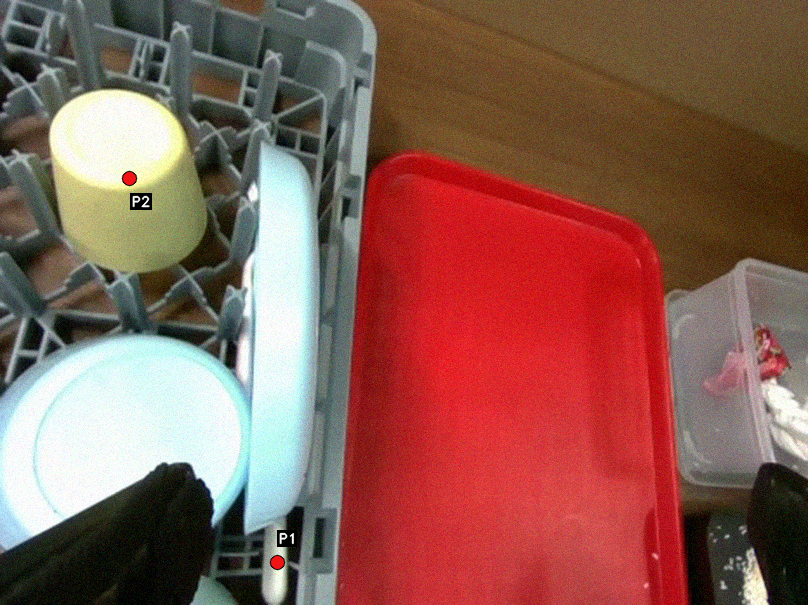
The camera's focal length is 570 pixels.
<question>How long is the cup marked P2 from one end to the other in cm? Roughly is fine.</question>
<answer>10</answer>
